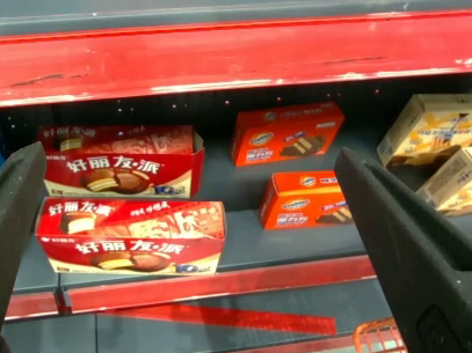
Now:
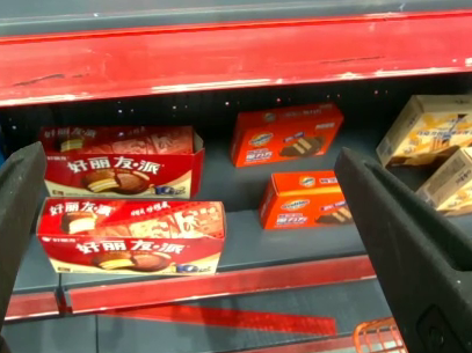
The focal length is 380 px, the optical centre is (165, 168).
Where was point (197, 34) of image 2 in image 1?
[197, 33]
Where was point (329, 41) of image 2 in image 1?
[331, 40]
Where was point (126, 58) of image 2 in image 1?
[126, 58]
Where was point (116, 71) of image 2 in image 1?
[115, 71]
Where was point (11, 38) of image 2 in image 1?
[8, 38]
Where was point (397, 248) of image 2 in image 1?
on the gripper
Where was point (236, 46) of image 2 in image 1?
[236, 46]
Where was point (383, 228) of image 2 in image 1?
on the gripper
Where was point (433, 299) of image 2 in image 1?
on the gripper
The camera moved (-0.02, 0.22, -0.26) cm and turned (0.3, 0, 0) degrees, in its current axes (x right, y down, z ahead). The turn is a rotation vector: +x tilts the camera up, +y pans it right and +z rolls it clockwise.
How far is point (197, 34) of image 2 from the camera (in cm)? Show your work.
In image 1: (197, 33)
Lens distortion: small
Corrected for the turn = (197, 33) rotated by (-0.3, 0, 0) degrees = (197, 35)
Parallax in y = 35 - 34 = 1 px, too small to triangulate
Depth ~ 24.4 cm
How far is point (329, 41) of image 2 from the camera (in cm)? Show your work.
In image 1: (331, 40)
Lens distortion: small
Corrected for the turn = (331, 40) rotated by (-0.3, 0, 0) degrees = (331, 42)
Parallax in x = 331 - 329 = 2 px, too small to triangulate
Depth ~ 25.5 cm
